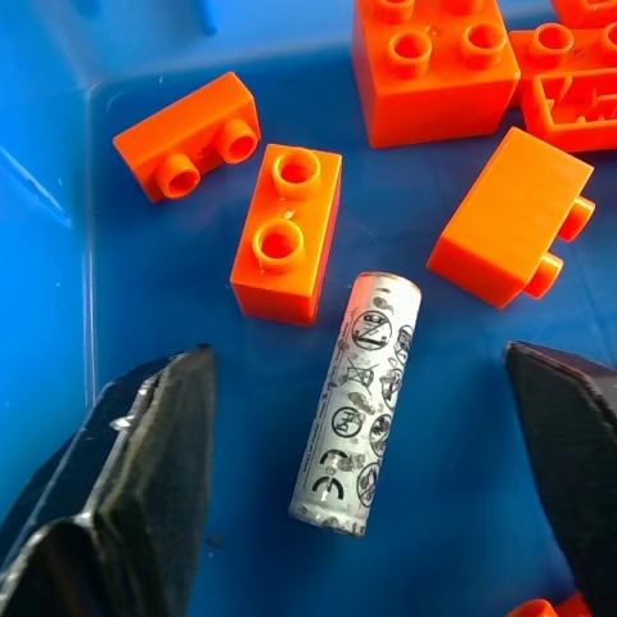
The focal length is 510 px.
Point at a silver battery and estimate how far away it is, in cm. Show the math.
Pixel: (360, 399)
Opposite edges: (325, 527), (390, 274)
Size in pixels = √((390 − 325)² + (527 − 274)²) = 261 px
Real size ≈ 4.7 cm
Depth = focal length × real size / size in pixels = 510 × 4.7 / 261 = 9.2 cm
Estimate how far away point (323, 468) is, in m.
0.088
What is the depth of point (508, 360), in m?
0.102
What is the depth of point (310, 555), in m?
0.097
